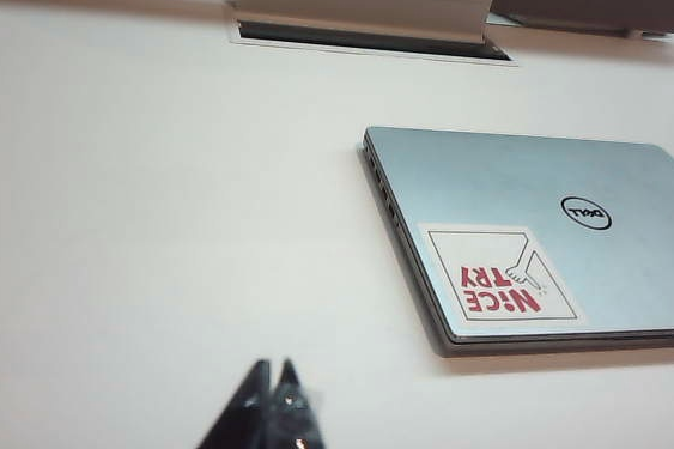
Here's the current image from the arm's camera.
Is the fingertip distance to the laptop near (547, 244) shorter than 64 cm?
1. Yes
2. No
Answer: 1
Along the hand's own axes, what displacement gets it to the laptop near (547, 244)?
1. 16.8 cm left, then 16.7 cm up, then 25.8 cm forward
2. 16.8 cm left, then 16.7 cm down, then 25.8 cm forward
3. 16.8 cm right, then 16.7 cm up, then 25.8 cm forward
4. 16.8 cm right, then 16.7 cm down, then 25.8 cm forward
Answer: 4
